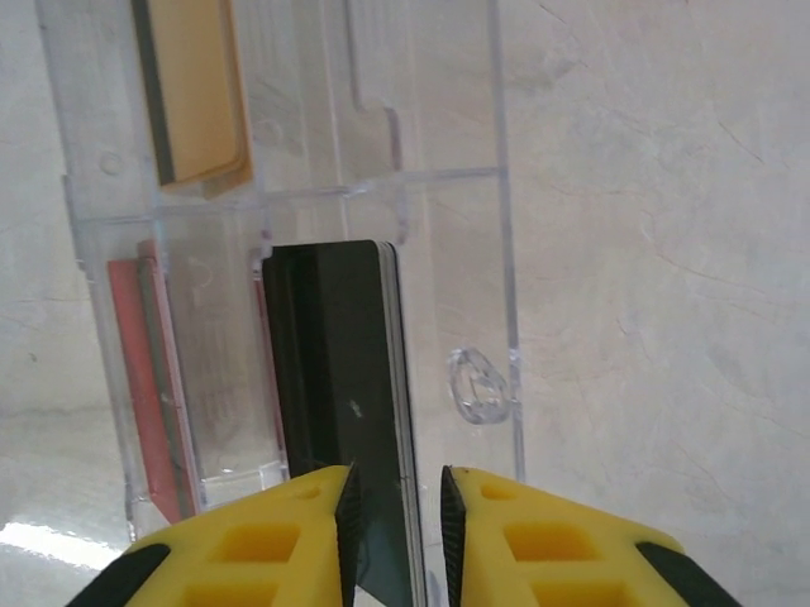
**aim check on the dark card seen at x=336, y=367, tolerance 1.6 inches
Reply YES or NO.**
YES.

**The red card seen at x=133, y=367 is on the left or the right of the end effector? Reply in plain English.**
From what I can see, left.

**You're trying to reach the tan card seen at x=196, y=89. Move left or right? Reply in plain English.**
Should be left.

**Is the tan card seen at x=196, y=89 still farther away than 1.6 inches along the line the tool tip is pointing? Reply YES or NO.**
YES.

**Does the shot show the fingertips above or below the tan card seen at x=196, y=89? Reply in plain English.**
The fingertips appear below the tan card seen at x=196, y=89 in the shot.

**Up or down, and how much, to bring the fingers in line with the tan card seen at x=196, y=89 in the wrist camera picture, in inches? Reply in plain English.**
3 inches up in the tool frame.

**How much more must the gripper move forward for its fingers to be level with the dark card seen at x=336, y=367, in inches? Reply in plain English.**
1 inch forward.

